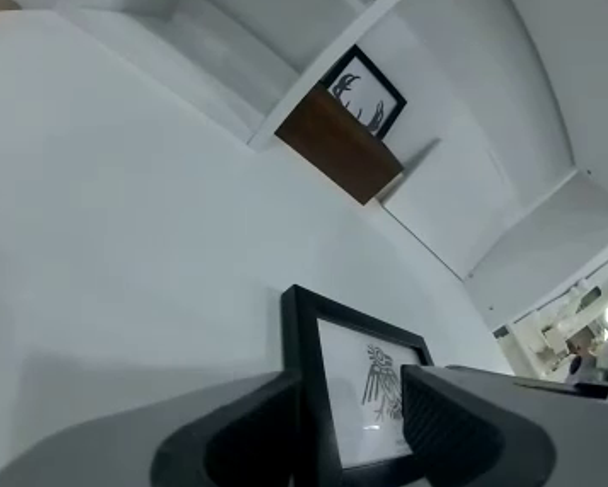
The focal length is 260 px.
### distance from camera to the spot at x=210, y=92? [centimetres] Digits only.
27.8

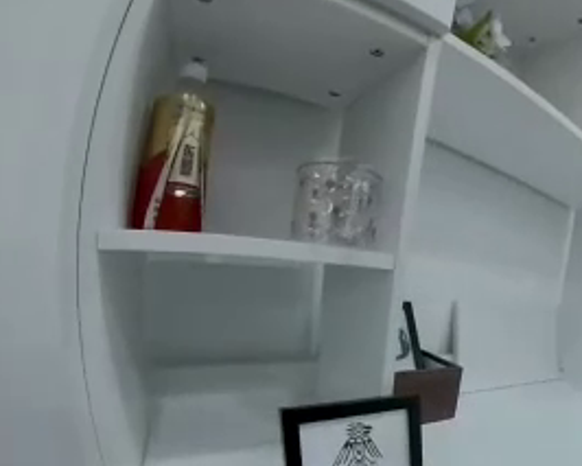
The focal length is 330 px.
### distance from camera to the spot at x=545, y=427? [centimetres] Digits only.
38.2

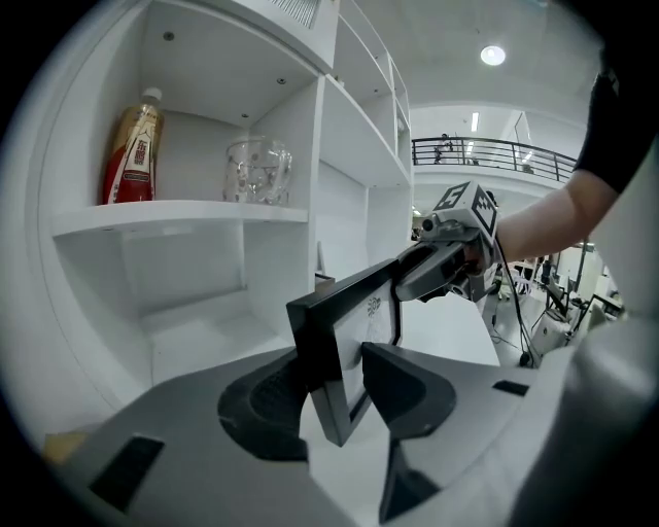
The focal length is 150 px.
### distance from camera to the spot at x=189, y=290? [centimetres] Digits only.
27.3

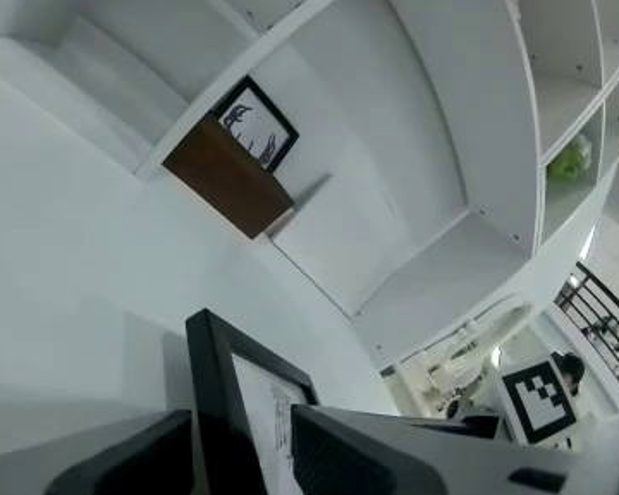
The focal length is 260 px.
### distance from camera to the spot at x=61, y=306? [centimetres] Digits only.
8.1

